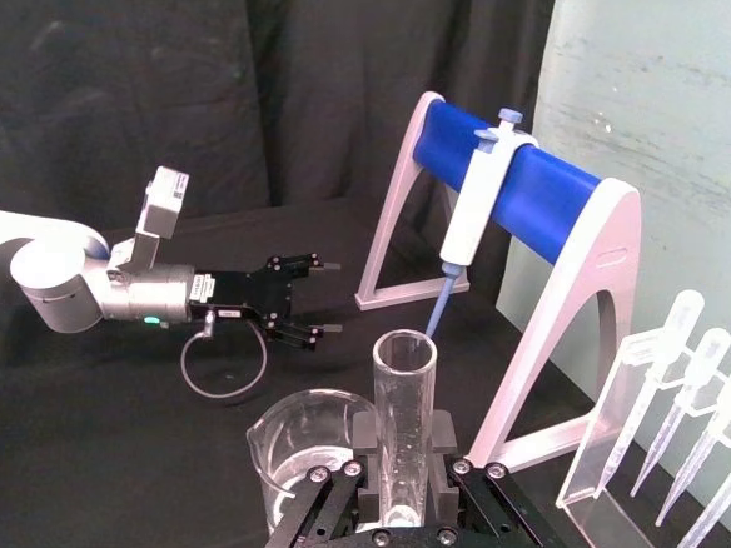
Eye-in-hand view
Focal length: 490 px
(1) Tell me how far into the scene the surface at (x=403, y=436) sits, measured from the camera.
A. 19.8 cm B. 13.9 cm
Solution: B.
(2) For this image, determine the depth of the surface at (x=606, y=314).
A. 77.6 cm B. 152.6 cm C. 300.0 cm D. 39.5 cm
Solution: D.
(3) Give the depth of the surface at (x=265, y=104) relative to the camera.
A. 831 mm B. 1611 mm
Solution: A.
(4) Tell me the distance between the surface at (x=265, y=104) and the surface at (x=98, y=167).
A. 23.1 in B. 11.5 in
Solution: B.
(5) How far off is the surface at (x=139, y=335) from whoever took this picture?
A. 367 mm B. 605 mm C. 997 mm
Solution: B.
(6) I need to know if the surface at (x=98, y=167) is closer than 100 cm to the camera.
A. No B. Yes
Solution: B.
